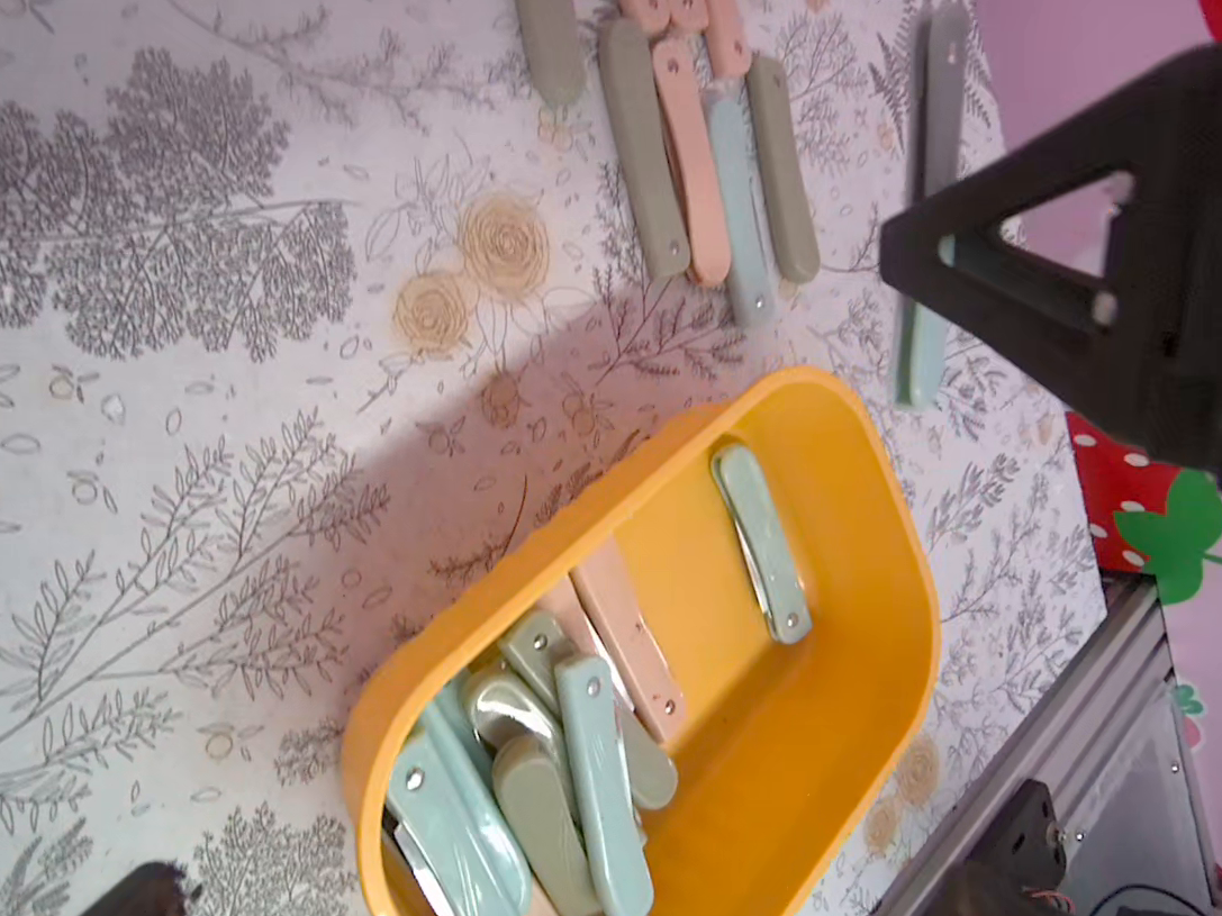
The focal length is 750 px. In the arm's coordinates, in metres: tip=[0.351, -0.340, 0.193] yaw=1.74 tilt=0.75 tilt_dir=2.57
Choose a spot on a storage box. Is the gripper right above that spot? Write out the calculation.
Storage box: at (803, 716)
Where the gripper would land: (281, 658)
Error right in the image ≈ 0.222 m
Error up in the image ≈ -0.043 m
Image right, in the arm's axes = (cos(yaw), sin(yaw)) = (cos(1.74), sin(1.74)) = (-0.168, 0.986)
Image up, in the arm's axes = (-sin(yaw), cos(yaw)) = (-0.986, -0.168)
Move = error right × image right + error up × image up = 0.222 × (-0.168, 0.986) + (-0.043) × (-0.986, -0.168) = (0.005, 0.226) m
Target = tip + move = (0.351, -0.340) + (0.005, 0.226) = (0.356, -0.114) m
Length of the move = √(0.005² + 0.226²) = 0.226 m
Lined up (within 0.02 m)? 0.226 ≥ 0.02, so no
